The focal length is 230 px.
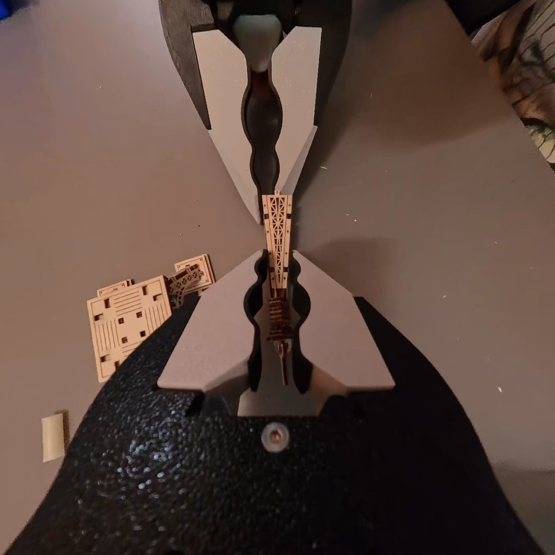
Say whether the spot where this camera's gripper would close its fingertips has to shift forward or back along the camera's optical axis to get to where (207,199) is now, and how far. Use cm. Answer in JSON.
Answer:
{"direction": "forward", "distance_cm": 3.2}

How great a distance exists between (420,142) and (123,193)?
24.2 centimetres

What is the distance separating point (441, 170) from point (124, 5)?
0.340 metres

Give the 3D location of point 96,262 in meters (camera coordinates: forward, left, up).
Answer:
(0.178, 0.138, 0.012)

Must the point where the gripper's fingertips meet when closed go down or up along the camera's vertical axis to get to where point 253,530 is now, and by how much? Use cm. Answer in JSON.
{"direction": "down", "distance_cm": 5.6}

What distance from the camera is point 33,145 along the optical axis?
0.665ft

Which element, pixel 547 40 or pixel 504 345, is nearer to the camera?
pixel 504 345

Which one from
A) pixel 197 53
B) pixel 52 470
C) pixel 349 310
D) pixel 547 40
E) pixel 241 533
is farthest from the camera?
pixel 547 40

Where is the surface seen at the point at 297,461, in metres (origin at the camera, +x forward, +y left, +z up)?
(0.046, -0.004, -0.037)

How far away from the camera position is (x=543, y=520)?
13.2 cm

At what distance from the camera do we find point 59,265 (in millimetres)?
179

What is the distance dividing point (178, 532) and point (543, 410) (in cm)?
21.1

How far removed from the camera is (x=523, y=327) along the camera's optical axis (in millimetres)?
153

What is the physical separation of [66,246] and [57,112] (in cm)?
13.1

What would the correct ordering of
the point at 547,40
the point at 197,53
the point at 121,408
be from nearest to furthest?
1. the point at 121,408
2. the point at 197,53
3. the point at 547,40

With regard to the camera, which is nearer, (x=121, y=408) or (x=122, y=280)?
(x=121, y=408)

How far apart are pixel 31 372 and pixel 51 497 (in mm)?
177

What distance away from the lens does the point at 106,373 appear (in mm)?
126

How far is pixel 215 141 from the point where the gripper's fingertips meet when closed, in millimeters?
77

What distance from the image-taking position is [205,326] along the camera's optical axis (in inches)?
3.24

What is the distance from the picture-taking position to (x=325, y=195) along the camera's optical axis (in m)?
0.180

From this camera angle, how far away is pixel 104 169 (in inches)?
7.65

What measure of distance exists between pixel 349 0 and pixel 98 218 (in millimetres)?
210

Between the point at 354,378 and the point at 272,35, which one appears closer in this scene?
the point at 354,378

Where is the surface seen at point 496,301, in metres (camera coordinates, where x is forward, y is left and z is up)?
(0.157, -0.148, -0.017)

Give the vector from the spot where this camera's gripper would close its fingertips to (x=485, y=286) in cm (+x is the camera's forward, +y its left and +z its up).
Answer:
(0.7, -14.3, -2.0)

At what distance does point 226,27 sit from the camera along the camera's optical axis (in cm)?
11.7
